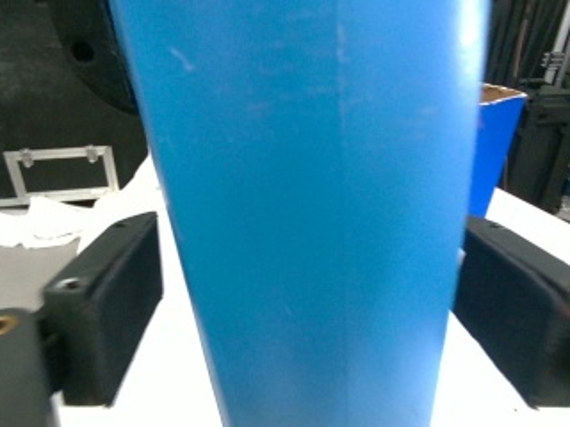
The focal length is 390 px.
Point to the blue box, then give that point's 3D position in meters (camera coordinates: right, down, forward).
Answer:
(499,134), at (0.179, -0.066, 0.332)

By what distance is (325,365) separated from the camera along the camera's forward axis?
0.271 feet

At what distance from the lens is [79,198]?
5.923ft

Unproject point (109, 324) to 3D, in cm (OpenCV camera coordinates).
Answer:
(-3.2, 2.0, 6.9)

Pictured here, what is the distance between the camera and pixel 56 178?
173.3 cm

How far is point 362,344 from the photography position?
0.066m

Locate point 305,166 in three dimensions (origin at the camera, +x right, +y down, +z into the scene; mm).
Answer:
(3, -8, 63)

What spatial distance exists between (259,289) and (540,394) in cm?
5.4

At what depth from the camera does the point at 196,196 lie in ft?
0.217

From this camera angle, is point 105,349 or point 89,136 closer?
point 105,349

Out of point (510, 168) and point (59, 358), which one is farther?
point (510, 168)

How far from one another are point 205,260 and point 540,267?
6.2 cm

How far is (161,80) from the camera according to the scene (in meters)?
0.058

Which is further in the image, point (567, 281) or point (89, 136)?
point (89, 136)

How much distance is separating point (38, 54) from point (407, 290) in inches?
72.67

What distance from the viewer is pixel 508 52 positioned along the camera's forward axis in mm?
1959

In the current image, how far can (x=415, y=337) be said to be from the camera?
0.229ft

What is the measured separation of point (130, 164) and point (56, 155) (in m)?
0.321
